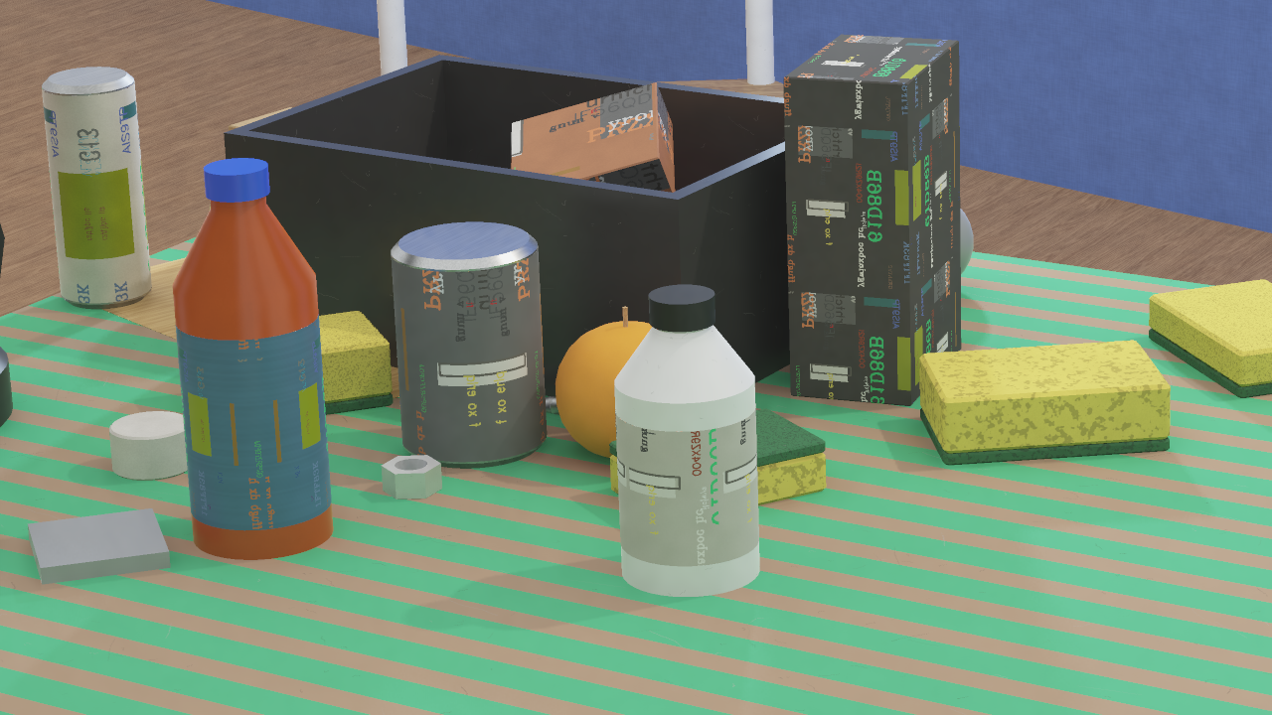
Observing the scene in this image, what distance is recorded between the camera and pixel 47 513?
172.0cm

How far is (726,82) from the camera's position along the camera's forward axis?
362.8 cm

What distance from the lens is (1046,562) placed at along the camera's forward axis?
5.292 feet

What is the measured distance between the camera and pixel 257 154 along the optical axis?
6.319 ft

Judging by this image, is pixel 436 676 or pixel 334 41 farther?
pixel 334 41

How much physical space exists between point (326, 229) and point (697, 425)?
0.414 meters

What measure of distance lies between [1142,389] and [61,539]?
1.754ft

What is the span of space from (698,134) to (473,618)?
495 millimetres

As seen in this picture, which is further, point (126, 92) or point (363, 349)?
point (126, 92)

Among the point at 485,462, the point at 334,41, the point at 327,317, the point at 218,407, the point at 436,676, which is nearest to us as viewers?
the point at 436,676

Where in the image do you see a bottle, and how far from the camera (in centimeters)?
[687, 454], 156.7 centimeters

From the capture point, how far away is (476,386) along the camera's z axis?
174.2 cm

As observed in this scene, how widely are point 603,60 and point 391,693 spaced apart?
4.042 meters

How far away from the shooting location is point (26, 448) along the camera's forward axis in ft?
5.946

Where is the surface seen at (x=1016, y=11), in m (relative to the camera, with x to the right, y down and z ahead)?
(0.528, -0.481, 4.854)

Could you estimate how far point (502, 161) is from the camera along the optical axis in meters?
2.076

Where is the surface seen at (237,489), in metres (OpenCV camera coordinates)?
(-0.187, 0.062, 1.641)

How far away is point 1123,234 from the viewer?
4646 millimetres
